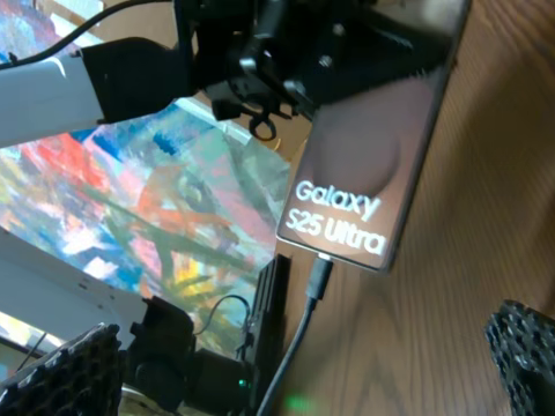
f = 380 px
<question>If I'm looking through this camera, how far away is point 271,111? I need it in cm. No need to be exact.</question>
<answer>28 centimetres</answer>
<question>Work out which of point 430,343 and point 155,267 is closer to the camera.</question>
<answer>Point 430,343</answer>
<question>I'd like the distance from the camera to point 326,108. I need it in cm. No need to be exact.</question>
<answer>23 centimetres</answer>
